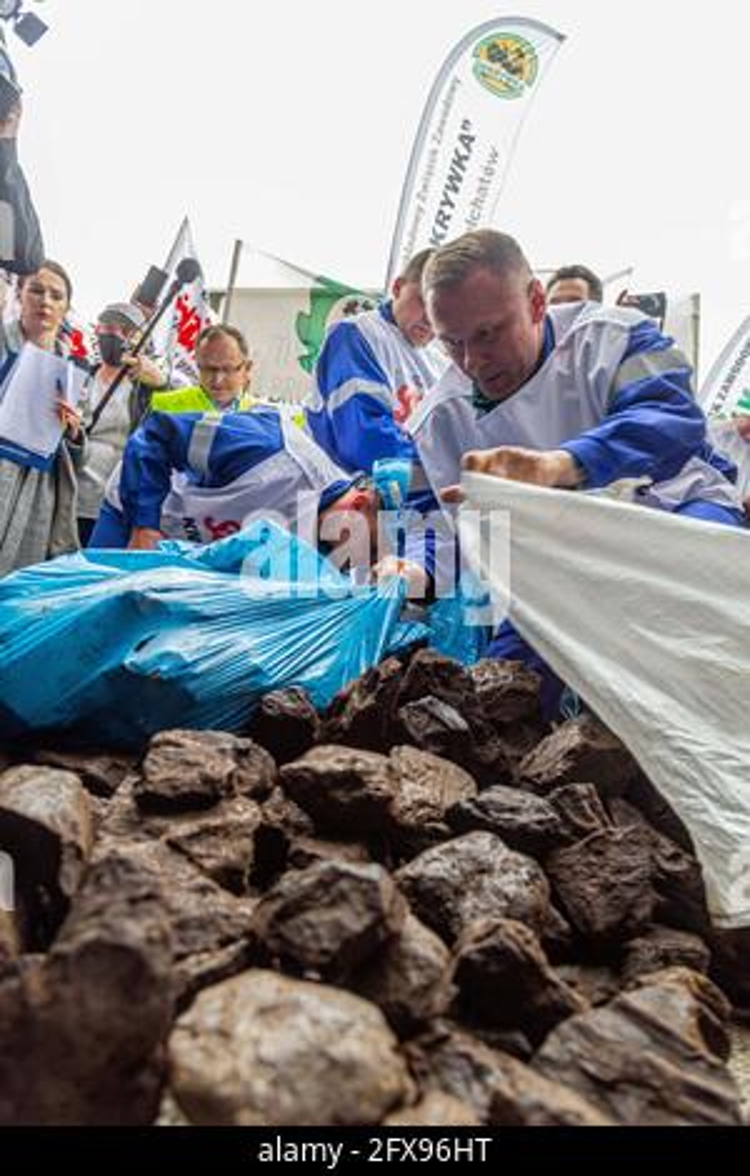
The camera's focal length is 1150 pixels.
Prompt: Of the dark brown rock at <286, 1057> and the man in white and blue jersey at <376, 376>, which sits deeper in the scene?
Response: the man in white and blue jersey

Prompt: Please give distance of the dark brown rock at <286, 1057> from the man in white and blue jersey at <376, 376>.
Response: 1.99 metres

